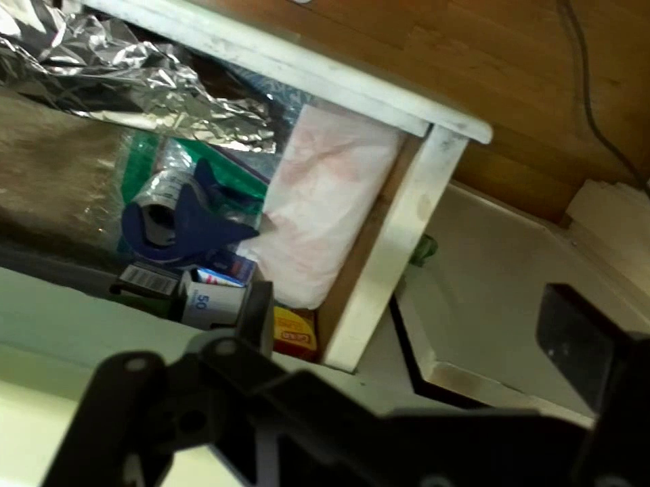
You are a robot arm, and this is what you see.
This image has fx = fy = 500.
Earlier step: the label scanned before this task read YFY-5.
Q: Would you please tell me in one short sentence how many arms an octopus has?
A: An octopus has eight arms.
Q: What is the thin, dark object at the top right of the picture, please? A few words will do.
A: A dark cable
Q: For this photo, is the spot at (x=221, y=352) or the pink-white packet seen at (x=327, y=202) closer to the camera?
A: The spot at (x=221, y=352)
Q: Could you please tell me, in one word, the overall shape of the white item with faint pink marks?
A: Rectangular
Q: What is the Euclidean distance between the pink-white packet seen at (x=327, y=202) and the open drawer seen at (x=398, y=251)? A rough figure will do.
A: 65 millimetres
Q: Depth estimate for the open drawer seen at (x=398, y=251), please. A rough figure will do.
A: 311 millimetres
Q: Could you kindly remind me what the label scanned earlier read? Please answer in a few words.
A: It read YFY-5.
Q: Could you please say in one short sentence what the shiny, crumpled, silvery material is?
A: It is aluminium foil.
